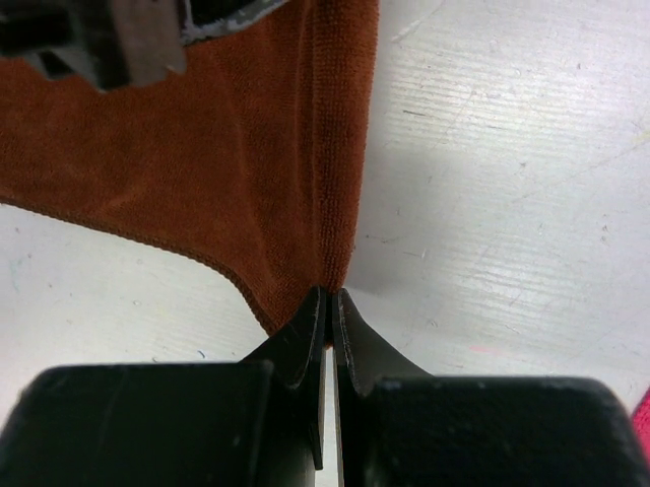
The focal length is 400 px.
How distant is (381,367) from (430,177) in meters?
0.120

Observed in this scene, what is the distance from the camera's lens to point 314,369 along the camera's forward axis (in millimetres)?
81

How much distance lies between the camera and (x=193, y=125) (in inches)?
7.36

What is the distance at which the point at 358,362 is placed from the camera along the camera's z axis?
0.082 m

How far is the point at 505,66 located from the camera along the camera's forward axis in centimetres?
16.3

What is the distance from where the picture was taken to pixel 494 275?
185mm

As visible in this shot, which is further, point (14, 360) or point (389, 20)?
point (14, 360)

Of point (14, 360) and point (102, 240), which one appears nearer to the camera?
point (102, 240)

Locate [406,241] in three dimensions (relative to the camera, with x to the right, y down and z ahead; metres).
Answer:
(0.035, -0.004, 0.188)

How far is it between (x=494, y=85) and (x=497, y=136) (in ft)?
0.068

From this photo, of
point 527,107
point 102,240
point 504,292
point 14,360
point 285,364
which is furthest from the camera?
point 14,360

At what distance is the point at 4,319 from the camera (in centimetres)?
24.5

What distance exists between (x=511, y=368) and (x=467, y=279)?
51 mm

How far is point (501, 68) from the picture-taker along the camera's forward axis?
0.164 meters

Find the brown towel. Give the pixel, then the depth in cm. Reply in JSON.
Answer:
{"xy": [235, 152], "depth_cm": 18.5}

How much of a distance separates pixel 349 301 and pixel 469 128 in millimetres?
97

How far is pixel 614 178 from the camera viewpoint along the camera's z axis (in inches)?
6.52

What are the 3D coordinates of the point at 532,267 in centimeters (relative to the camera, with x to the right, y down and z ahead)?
(9.1, 0.8, 18.1)
